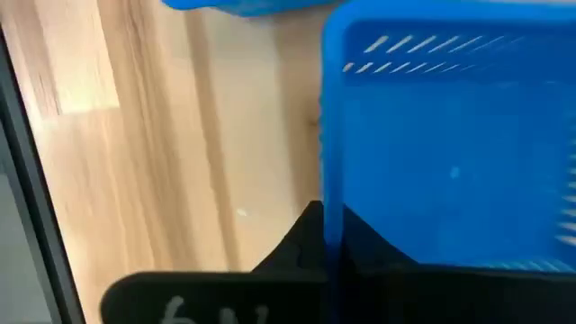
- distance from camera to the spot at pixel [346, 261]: 70 mm
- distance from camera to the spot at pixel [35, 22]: 151 mm
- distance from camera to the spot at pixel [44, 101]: 158 mm
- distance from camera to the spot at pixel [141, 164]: 158 mm
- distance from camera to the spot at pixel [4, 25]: 153 mm
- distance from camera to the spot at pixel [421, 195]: 143 mm
